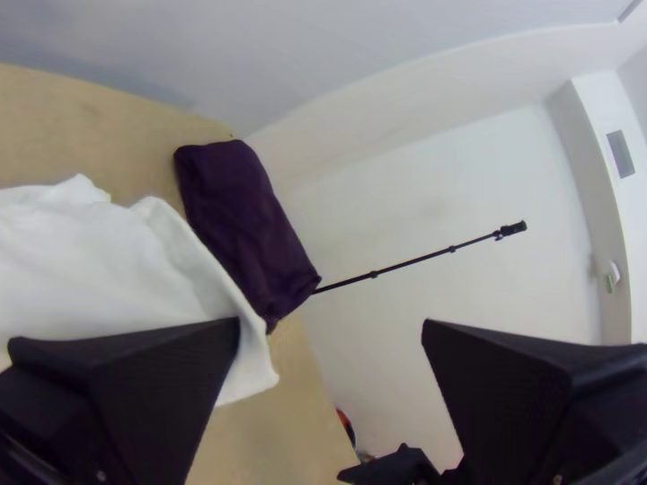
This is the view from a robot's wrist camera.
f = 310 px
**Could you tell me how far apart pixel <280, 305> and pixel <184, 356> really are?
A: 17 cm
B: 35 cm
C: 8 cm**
B

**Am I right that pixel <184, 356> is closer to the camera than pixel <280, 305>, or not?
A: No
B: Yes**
B

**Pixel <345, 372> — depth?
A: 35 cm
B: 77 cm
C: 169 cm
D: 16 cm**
C

